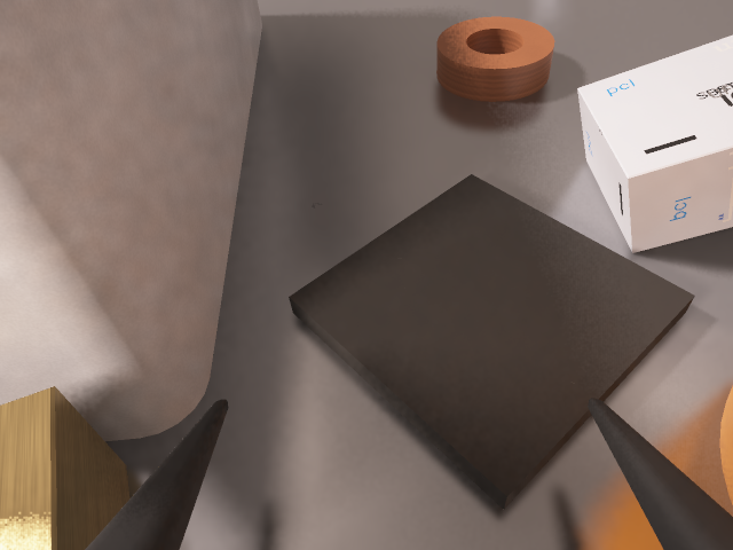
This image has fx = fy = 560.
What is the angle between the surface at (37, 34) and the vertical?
roughly 0 deg

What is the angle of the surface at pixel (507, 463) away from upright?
roughly 90 deg

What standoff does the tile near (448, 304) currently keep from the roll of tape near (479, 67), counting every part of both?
roughly 8 centimeters

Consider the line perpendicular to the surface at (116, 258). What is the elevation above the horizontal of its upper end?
roughly 0 deg

